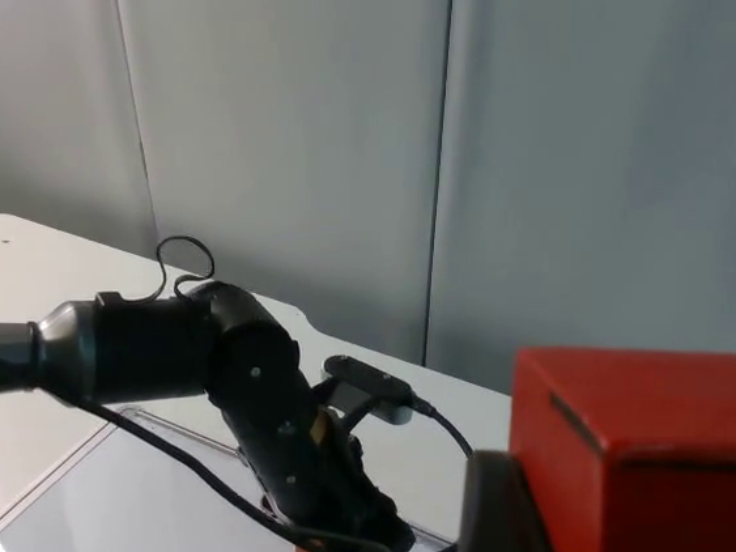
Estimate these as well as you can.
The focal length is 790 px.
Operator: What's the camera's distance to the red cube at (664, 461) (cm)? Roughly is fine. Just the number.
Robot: 7
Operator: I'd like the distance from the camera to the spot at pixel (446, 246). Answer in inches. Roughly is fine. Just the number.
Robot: 33
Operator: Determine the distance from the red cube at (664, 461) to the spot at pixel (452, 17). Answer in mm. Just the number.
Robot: 689
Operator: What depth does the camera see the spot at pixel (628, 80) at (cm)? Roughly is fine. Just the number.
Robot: 66
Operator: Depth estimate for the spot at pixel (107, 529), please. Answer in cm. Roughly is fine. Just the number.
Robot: 66
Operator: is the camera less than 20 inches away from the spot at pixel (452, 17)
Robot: No
